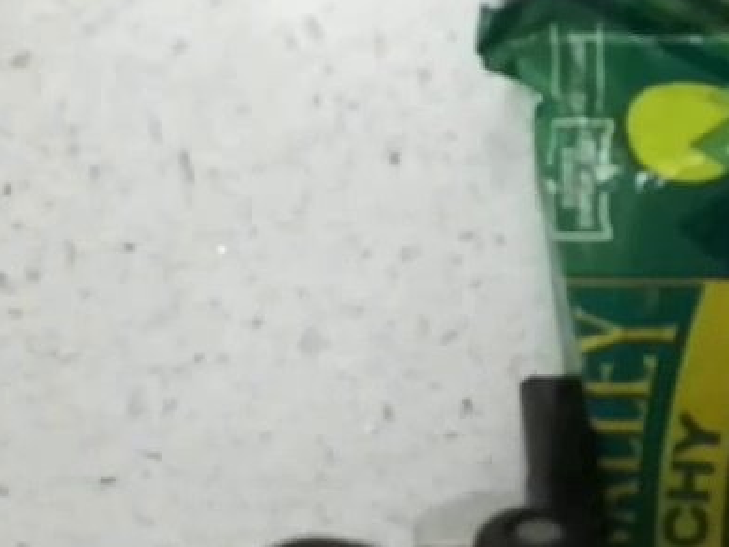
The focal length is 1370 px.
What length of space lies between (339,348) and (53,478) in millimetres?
46

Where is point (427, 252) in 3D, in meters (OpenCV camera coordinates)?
(0.009, -0.003, 0.183)

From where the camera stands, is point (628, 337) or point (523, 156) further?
point (523, 156)

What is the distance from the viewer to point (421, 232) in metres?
0.18

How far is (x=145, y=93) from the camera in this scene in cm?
18.6

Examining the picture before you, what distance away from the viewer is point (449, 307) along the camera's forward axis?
7.24 inches

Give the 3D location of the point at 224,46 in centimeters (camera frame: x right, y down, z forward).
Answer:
(-1.8, -3.0, 18.3)

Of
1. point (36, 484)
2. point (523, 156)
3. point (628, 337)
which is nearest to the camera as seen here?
point (628, 337)

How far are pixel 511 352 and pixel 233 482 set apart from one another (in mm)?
44

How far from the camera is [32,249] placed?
193 millimetres

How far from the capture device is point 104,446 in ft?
0.65

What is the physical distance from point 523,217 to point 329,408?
38 millimetres

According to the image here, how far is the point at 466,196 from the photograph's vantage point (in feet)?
0.59

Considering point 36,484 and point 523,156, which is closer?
point 523,156

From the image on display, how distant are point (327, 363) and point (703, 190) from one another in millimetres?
65

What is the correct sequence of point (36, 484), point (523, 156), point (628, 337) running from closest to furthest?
point (628, 337) → point (523, 156) → point (36, 484)

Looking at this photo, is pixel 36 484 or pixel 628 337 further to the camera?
pixel 36 484

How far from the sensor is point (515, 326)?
0.600 ft

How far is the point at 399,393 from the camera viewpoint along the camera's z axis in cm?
18.8

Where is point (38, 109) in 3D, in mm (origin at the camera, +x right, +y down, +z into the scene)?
(-43, -22, 189)

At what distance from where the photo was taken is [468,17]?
0.18 m

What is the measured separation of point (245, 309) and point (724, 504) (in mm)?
72
